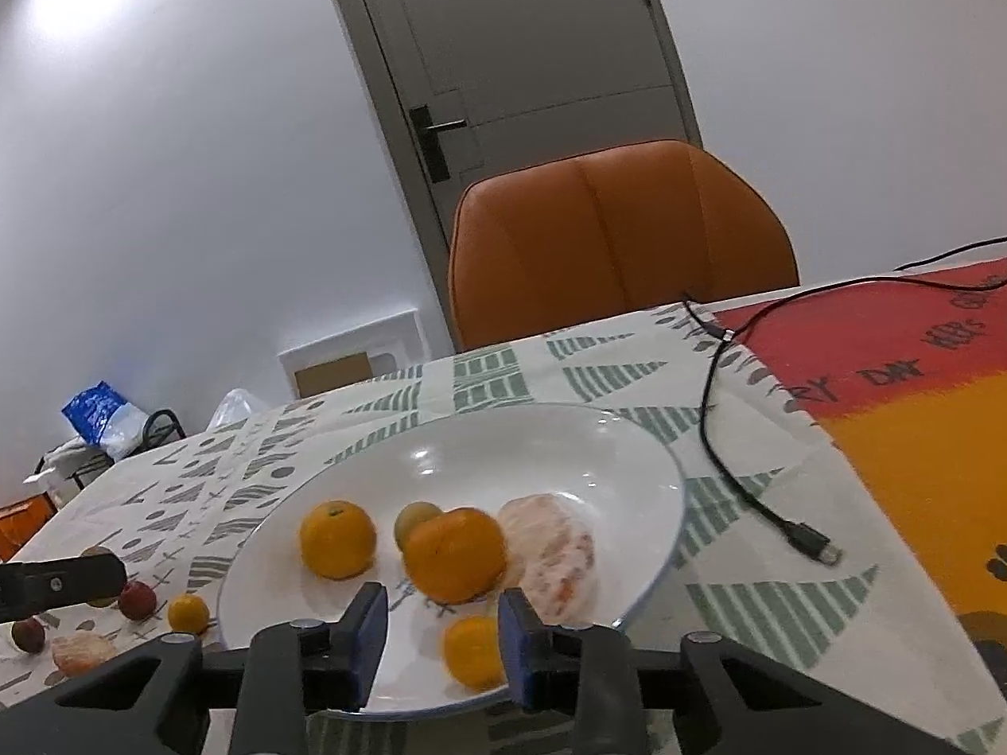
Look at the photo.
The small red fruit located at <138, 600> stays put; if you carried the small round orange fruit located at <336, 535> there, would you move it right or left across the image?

left

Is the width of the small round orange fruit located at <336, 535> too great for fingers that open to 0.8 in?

Yes

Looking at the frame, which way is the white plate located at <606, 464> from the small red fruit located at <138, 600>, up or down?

up

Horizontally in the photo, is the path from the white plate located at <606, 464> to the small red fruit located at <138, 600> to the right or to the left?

left

